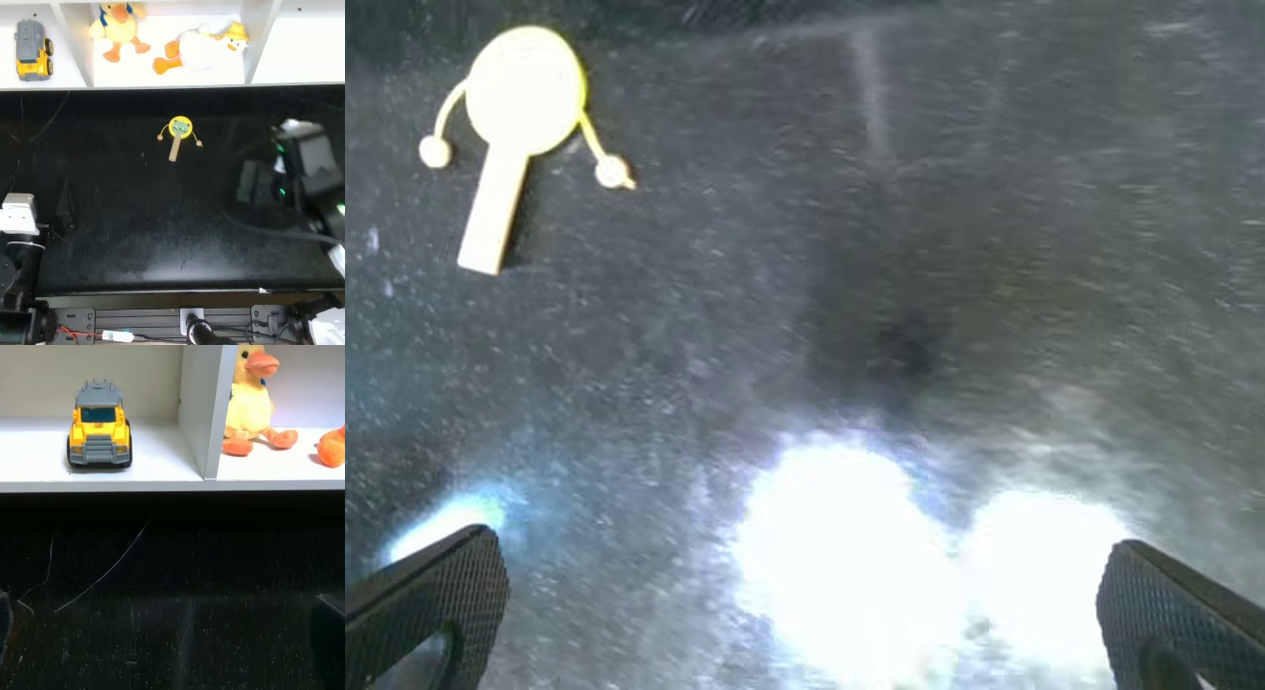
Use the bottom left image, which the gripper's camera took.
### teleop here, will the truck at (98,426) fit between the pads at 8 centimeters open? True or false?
True.

